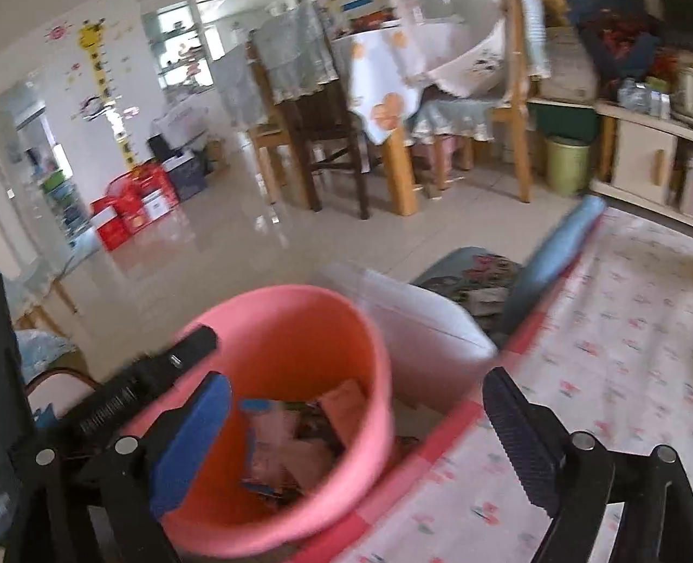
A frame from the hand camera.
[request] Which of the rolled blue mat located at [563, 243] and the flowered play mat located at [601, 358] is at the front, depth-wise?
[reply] The flowered play mat is nearer the lens.
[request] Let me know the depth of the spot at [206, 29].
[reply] I'd estimate 292.8cm.
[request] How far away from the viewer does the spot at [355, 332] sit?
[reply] The depth is 23.8cm.
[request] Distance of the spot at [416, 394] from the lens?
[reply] It's roughly 29.9cm from the lens.
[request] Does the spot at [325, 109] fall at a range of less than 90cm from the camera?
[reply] no
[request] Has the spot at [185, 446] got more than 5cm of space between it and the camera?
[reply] yes
